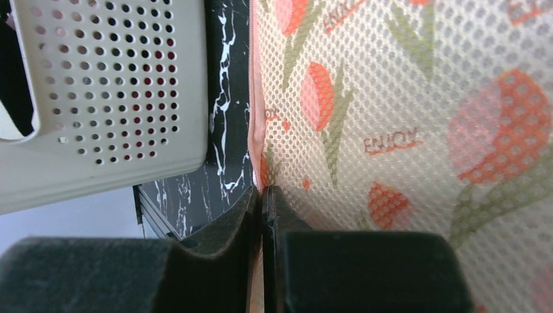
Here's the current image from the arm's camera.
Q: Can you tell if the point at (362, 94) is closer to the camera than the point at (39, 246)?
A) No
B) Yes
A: A
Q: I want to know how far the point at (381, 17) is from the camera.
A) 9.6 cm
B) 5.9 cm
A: A
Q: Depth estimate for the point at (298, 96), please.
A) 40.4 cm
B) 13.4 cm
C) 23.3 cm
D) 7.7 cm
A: B
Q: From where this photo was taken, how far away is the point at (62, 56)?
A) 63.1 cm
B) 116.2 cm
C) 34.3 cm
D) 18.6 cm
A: D
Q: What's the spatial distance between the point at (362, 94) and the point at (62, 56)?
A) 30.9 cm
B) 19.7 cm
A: B
